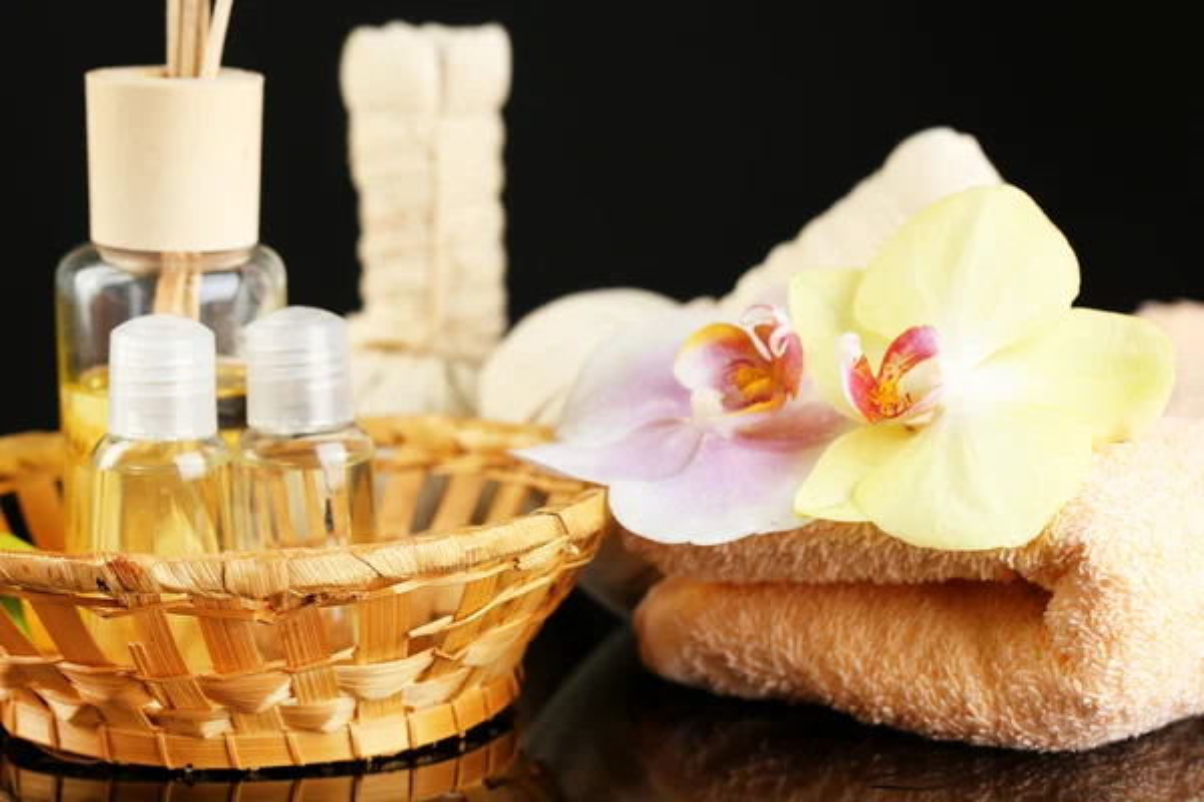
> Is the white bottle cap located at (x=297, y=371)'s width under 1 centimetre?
No
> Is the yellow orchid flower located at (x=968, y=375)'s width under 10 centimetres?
Yes
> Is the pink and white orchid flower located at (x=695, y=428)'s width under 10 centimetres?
Yes
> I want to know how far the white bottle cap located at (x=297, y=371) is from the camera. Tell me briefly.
Maybe 65.2 centimetres.
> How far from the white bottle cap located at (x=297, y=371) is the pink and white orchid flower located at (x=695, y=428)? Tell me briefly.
approx 10.0 centimetres
